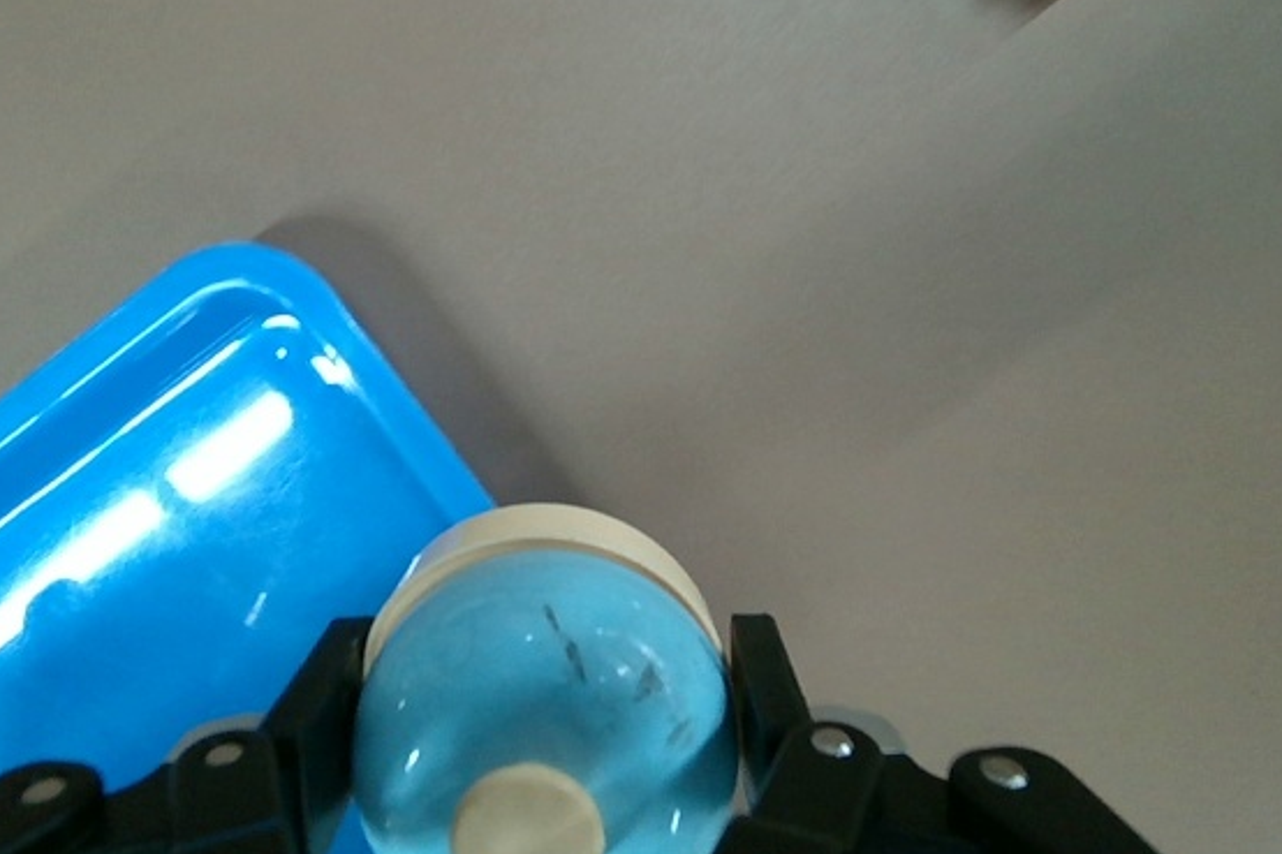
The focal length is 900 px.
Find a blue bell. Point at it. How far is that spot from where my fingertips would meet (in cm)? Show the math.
Where the fingertips would meet: at (549, 653), depth ≈ 16.4 cm
Blue bell: at (549, 700), depth ≈ 11.9 cm
Forward = object depth − fingertip depth = 11.9 − 16.4 = -4.5 cm
Right of the fingertips ≈ 0.3 cm
Down from the fingertips ≈ -1.0 cm
Total distance = √(forward² + right² + down²) = √((-4.5)² + 0.3² + (-1.0)²) = 4.6 cm
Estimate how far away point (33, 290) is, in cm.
30.4
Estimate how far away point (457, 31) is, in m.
0.289
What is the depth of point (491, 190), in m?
0.295
